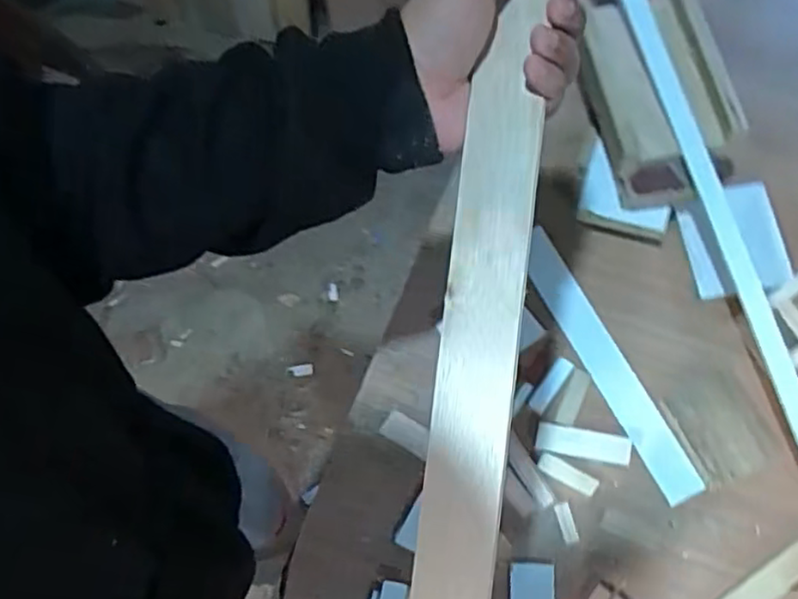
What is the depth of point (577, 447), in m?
0.69
